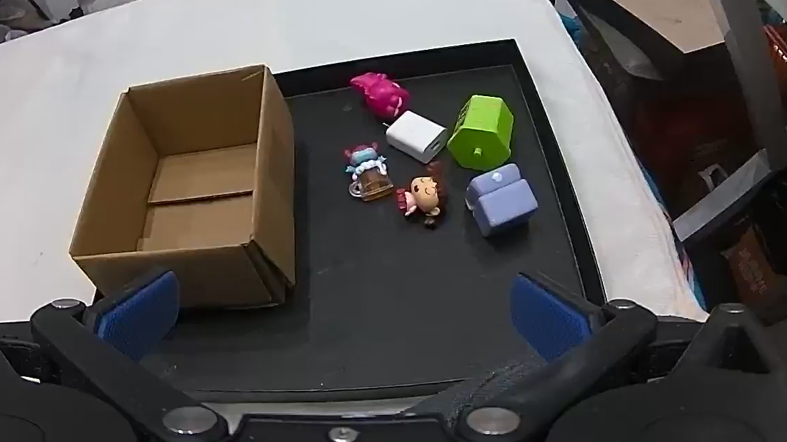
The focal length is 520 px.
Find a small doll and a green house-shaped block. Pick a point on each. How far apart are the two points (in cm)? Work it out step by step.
Small doll: pixel (368, 173), depth ≈ 46.1 cm
Green house-shaped block: pixel (480, 142), depth ≈ 43.6 cm
Offset across the image ≈ 9.9 cm
Depth offset = 46.1 - 43.6 = 2.5 cm
Total distance = sqrt(offset across the image^2 + depth offset^2) = sqrt(9.9^2 + 2.5^2) = 10.2 cm
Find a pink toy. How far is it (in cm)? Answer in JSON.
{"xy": [387, 99], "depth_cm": 50.4}
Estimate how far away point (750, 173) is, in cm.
57.1
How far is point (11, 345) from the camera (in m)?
0.073
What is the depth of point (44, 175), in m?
0.589
